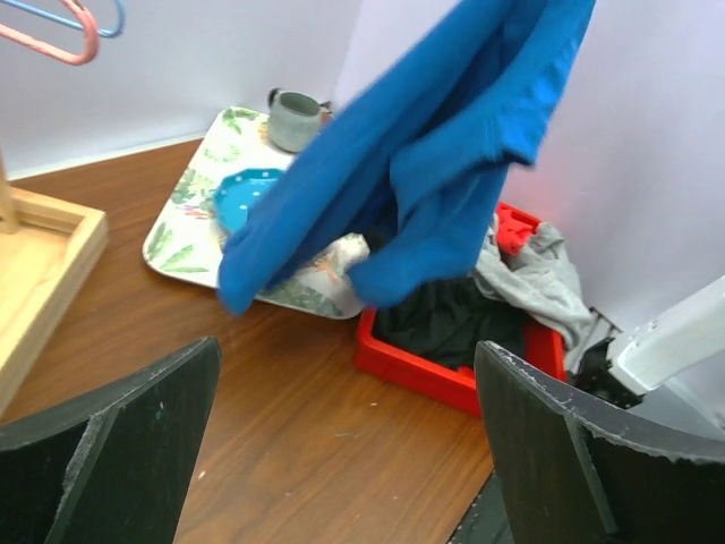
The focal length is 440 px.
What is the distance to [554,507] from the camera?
8.6 cm

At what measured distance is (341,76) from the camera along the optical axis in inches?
39.78

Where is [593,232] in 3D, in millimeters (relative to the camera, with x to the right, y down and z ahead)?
(403, -77, 791)

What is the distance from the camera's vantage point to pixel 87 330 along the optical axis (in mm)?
491

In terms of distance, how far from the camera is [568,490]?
0.080 metres

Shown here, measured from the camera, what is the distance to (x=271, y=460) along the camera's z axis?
0.470m

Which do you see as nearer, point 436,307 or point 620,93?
point 436,307

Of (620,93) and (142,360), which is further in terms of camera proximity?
(620,93)

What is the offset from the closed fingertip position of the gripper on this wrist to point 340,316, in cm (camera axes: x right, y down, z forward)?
(-3.3, 3.3, 47.3)

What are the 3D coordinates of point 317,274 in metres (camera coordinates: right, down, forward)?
(-0.077, -0.001, 0.656)

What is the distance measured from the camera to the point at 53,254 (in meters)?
0.527

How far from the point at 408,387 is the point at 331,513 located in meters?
0.184

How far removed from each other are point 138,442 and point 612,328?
898 millimetres

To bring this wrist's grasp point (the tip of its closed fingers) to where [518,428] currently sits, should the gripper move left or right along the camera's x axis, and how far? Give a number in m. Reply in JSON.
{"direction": "right", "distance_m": 0.044}

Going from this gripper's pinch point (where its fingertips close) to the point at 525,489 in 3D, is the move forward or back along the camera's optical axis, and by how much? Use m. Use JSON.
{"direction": "back", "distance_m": 0.048}

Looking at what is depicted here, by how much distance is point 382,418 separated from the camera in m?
0.547

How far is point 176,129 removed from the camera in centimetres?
77.3

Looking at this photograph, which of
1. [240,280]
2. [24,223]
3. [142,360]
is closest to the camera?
[240,280]

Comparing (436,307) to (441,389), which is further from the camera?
(436,307)

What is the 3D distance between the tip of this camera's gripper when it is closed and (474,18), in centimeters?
25.4

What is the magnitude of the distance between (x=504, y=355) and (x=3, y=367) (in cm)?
46.0

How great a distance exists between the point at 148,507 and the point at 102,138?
0.741 m

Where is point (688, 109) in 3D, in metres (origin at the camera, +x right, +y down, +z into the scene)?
(0.463, -0.242, 0.635)

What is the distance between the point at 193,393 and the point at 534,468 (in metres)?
0.090

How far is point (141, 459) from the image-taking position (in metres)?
0.095

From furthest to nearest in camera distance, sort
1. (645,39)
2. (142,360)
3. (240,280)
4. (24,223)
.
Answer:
(645,39) → (24,223) → (142,360) → (240,280)

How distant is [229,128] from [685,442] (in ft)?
2.832
